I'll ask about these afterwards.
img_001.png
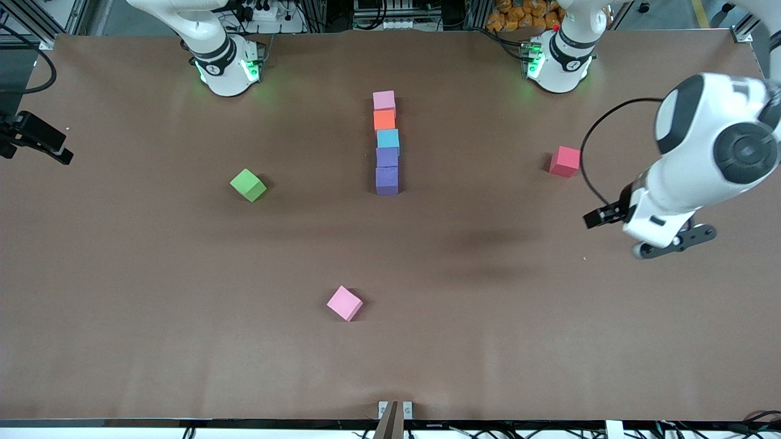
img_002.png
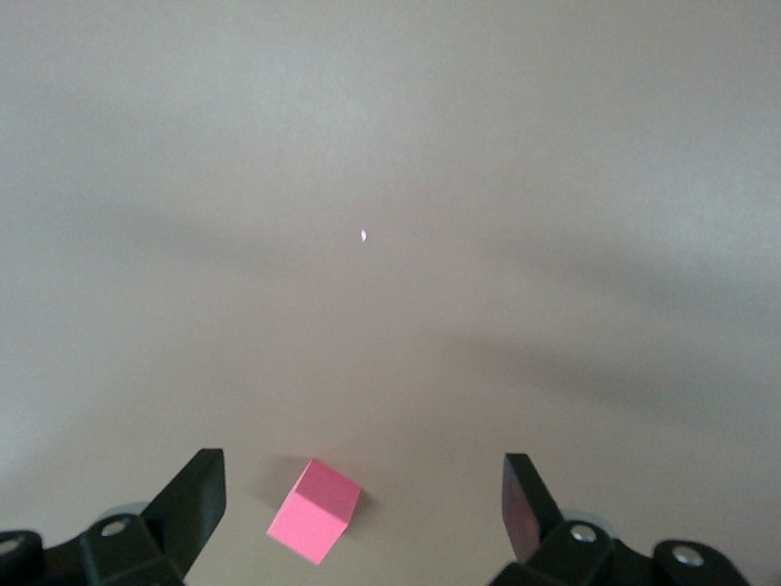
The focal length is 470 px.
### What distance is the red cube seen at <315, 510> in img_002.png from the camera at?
0.443 m

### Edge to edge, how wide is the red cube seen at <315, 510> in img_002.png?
0.062 m

